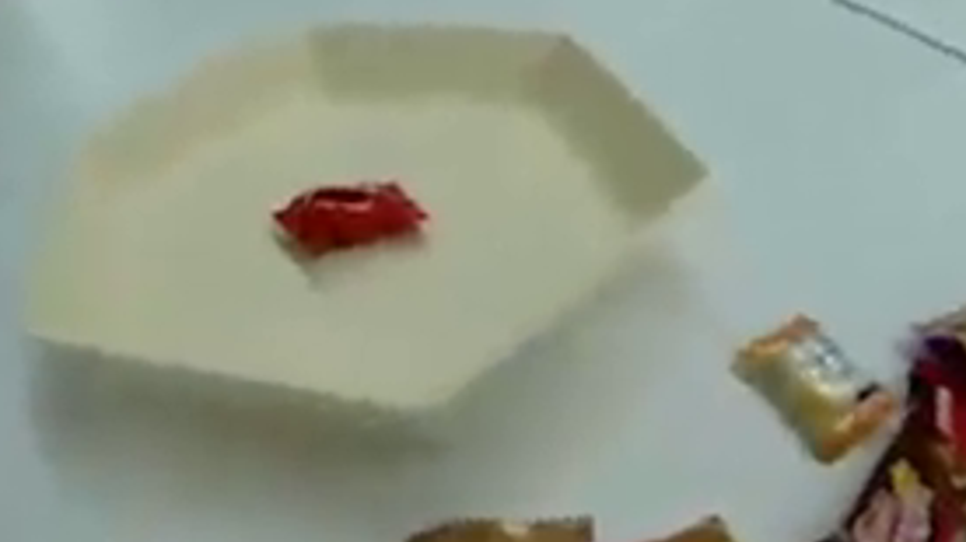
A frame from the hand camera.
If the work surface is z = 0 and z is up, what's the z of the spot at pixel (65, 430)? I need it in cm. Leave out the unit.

0.0

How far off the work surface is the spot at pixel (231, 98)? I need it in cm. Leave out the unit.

2.1

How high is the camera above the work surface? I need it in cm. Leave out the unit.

14.8

